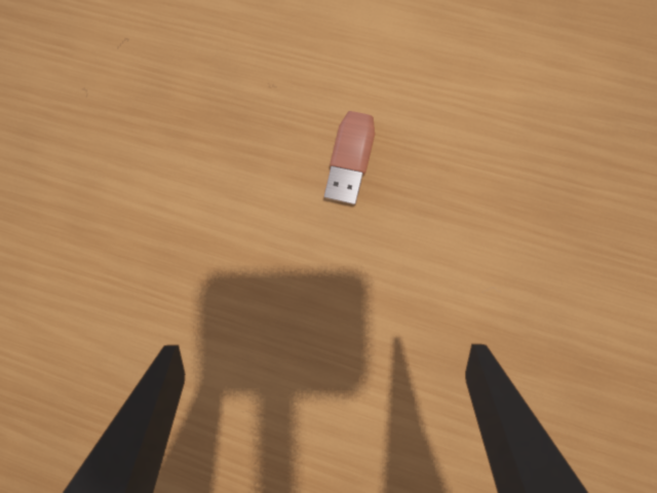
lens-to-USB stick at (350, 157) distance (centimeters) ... 18
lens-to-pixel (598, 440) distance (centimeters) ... 18
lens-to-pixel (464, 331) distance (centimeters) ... 18
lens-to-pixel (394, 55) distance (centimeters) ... 19
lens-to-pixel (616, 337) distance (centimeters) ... 18
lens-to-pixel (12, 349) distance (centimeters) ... 21
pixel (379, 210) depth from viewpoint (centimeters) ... 19
